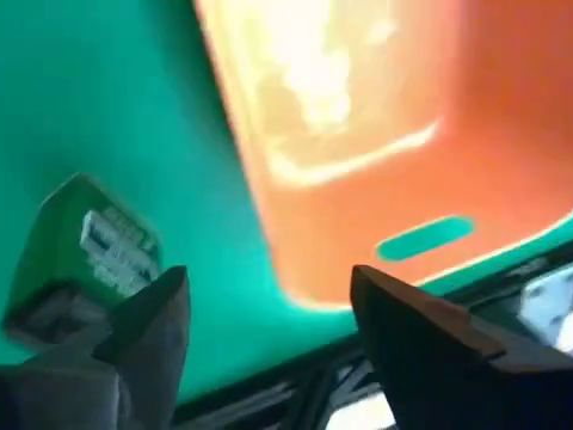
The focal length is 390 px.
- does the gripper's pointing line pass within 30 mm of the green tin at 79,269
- No.
